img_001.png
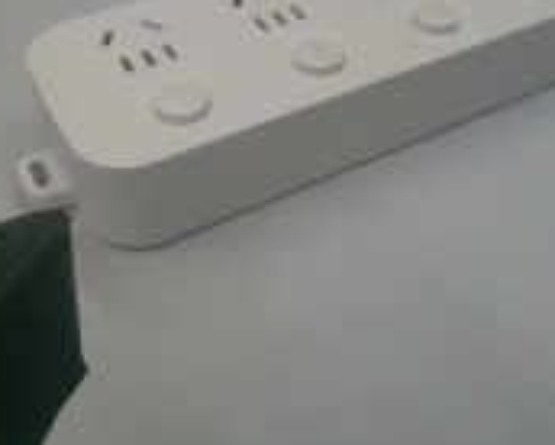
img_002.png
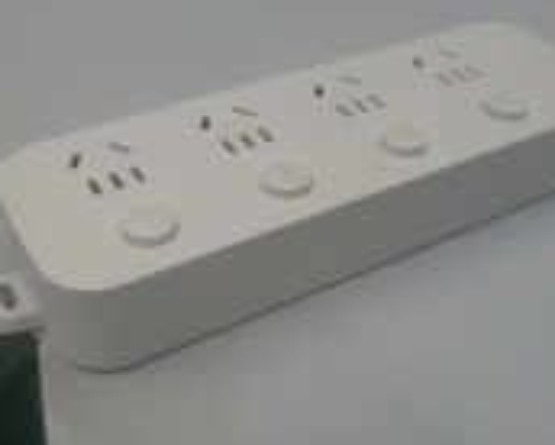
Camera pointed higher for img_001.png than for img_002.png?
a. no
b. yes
a.
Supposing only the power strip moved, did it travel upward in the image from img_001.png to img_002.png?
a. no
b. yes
a.
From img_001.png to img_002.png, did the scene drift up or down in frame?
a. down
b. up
a.
